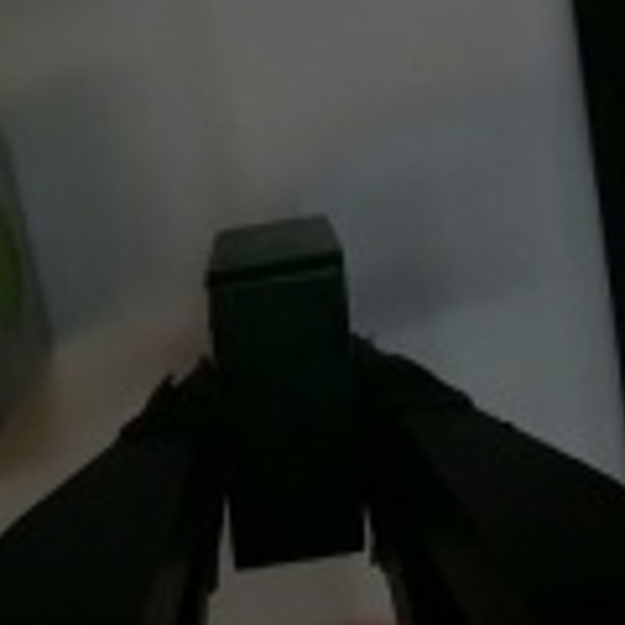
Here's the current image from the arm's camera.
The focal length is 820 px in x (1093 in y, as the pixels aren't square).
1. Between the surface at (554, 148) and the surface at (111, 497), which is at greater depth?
The surface at (554, 148).
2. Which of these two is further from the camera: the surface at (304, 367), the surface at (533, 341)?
The surface at (533, 341).
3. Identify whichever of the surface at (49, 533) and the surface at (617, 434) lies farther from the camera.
The surface at (617, 434).
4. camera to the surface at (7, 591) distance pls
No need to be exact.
8 cm.
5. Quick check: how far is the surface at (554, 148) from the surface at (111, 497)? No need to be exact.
11 cm.
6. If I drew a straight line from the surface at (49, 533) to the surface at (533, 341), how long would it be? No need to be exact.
12 cm.
